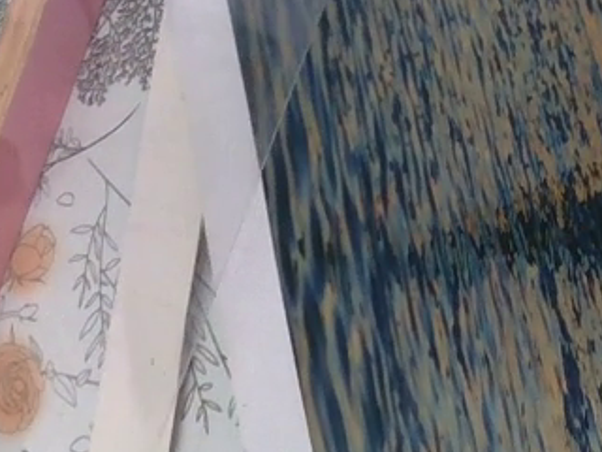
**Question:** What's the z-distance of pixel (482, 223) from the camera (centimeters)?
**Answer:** 16.9

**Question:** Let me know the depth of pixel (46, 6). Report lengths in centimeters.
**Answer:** 22.3

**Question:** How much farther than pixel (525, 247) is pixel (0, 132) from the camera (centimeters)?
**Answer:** 6.0

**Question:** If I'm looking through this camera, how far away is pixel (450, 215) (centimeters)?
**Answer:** 17.2

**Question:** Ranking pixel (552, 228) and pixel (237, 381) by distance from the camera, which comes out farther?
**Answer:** pixel (237, 381)

